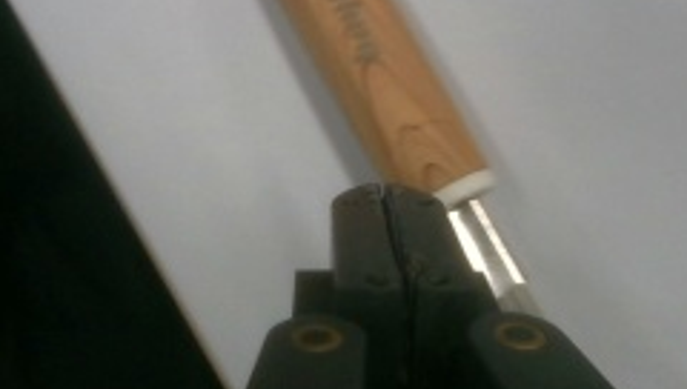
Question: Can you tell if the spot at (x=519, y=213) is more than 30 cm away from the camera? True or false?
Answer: false

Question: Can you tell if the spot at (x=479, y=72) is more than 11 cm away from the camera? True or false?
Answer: true

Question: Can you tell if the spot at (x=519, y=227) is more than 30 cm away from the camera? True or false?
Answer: false

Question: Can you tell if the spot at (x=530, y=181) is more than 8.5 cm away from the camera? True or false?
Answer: true

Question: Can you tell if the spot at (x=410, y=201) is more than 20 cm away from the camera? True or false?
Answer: false

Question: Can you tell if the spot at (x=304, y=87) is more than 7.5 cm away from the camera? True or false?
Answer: true

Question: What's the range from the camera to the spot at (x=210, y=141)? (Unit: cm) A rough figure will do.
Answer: 15

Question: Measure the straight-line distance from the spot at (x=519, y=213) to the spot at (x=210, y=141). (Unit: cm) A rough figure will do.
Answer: 8

